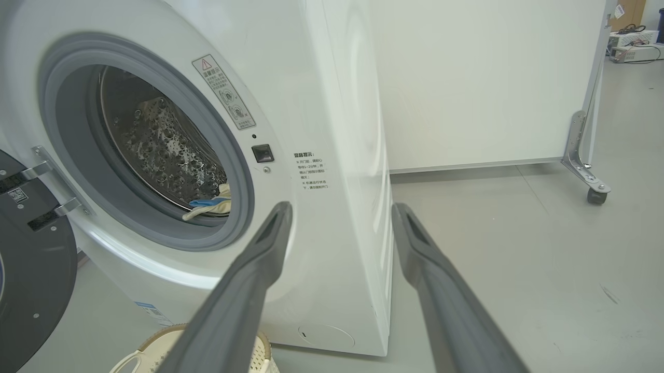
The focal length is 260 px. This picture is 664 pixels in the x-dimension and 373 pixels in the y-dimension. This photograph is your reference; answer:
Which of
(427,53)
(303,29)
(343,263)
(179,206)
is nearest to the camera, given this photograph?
(303,29)

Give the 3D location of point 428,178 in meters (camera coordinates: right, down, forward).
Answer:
(0.369, -0.025, 0.947)

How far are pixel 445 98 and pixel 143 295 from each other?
876mm

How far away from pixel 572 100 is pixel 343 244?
80.2cm

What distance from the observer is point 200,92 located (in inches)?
10.12

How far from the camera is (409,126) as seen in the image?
777mm

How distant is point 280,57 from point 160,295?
1.700 feet

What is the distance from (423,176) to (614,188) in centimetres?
54.0

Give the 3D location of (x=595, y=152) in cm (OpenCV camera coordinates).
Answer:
(93.1, -11.6, 84.9)

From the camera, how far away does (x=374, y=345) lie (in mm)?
440

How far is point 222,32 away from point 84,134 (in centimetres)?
32.8

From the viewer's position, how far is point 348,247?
12.18 inches

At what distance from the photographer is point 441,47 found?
65.2 centimetres

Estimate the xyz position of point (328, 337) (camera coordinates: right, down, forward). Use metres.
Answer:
(-0.001, 0.271, 0.453)

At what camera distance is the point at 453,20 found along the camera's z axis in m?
0.617

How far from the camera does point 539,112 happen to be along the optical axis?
2.292 feet

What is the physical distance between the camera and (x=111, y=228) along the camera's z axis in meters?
0.431

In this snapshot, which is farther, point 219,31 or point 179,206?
point 179,206

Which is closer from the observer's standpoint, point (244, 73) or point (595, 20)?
point (244, 73)

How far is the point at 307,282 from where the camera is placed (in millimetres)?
366

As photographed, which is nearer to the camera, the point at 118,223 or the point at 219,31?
the point at 219,31

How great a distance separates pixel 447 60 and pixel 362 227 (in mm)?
585

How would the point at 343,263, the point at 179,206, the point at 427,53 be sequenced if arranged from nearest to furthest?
1. the point at 343,263
2. the point at 179,206
3. the point at 427,53
